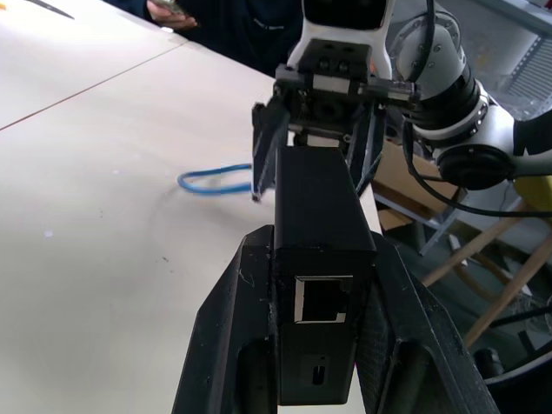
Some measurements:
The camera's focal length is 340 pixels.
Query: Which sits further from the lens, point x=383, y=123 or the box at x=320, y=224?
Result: point x=383, y=123
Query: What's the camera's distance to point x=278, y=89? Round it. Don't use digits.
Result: nineteen centimetres
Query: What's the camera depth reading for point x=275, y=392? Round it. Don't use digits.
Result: six centimetres
